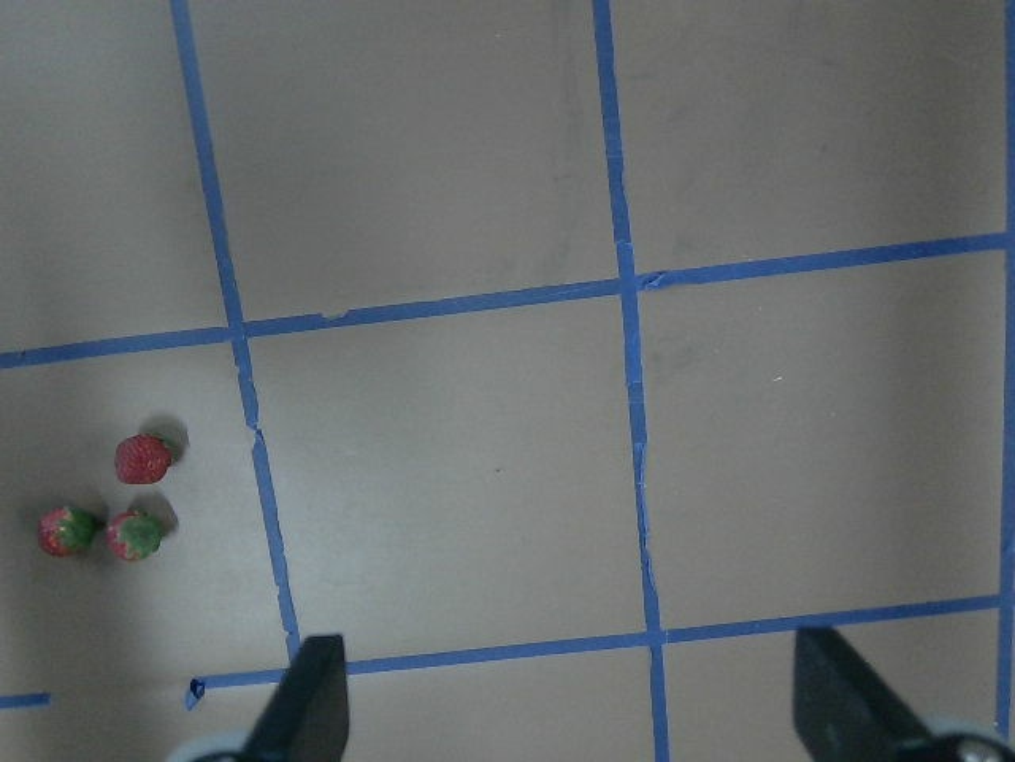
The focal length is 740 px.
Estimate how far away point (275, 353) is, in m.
0.460
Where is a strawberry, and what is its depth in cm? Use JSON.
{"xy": [68, 527], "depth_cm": 45.7}
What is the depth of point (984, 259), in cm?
44.6
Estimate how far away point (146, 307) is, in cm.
45.6
